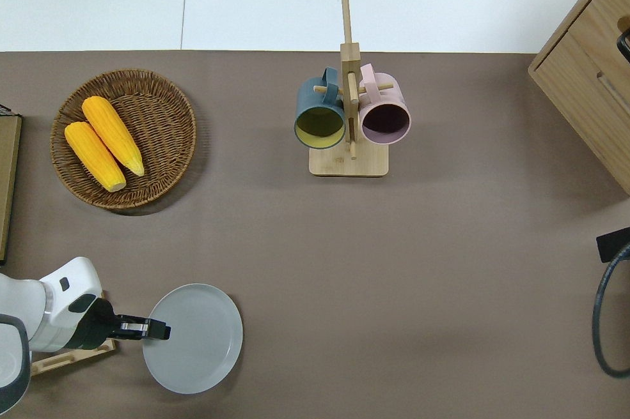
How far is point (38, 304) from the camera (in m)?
0.541
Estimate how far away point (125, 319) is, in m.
0.647
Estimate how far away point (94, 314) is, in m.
0.609
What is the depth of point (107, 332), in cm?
62.5
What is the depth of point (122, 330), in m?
0.641
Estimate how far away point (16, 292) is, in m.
0.526
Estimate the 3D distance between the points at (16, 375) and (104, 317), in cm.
15.0
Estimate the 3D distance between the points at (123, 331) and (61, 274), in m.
0.119
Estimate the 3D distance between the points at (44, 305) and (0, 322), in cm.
6.3
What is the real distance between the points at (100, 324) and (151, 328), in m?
0.071
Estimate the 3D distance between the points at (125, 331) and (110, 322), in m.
0.027
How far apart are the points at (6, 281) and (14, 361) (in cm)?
10.3
